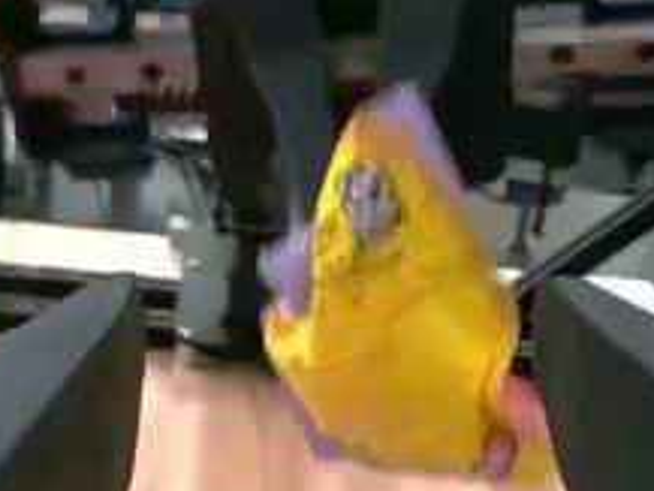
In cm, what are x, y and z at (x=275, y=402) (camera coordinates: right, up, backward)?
(-3.6, -10.2, -65.9)

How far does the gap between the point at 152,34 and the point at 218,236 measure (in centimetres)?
56.2

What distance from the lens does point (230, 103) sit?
0.23 metres

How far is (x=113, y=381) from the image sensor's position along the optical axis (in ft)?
0.30

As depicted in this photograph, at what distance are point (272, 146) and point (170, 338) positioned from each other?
49.5cm

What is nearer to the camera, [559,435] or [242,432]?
[559,435]

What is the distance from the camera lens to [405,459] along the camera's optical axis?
0.17m

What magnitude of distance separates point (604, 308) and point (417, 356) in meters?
0.07

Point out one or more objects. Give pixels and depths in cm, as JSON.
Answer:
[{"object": "packet", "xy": [405, 314], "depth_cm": 15.9}]

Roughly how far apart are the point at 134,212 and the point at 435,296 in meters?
2.62

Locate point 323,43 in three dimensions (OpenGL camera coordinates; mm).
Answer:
(-1, 47, -222)

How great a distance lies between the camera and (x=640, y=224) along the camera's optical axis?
0.68 metres

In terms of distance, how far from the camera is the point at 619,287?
2.893 ft

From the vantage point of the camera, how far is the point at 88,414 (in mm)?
82

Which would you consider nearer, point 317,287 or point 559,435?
point 559,435

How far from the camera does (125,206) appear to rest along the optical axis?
2711mm

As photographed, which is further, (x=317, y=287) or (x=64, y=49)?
(x=64, y=49)

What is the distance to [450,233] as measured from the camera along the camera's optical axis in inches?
6.31
